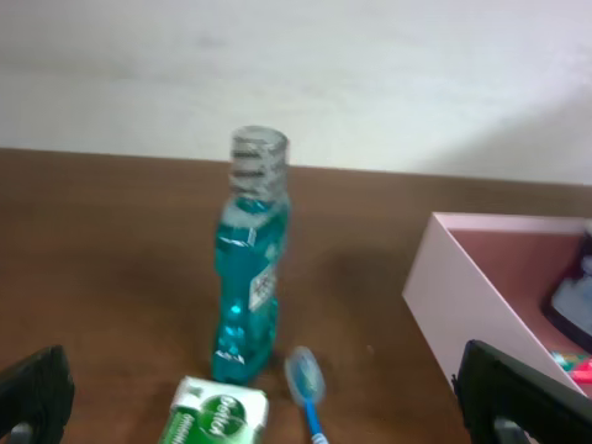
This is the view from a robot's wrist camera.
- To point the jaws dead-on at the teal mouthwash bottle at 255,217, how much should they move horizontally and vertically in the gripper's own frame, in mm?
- Left by 7 mm, then down by 24 mm.
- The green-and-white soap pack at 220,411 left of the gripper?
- Yep.
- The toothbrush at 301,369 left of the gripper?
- Nope.
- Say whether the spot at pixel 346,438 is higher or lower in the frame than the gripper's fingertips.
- Lower.
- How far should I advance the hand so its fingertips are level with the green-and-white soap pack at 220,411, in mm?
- 89 mm.
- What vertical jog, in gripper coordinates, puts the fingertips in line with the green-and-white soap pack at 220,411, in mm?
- Down by 128 mm.
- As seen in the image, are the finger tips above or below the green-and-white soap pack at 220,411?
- Above.
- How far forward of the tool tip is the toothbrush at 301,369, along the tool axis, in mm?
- 133 mm.
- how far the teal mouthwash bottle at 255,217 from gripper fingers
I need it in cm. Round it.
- 13 cm.
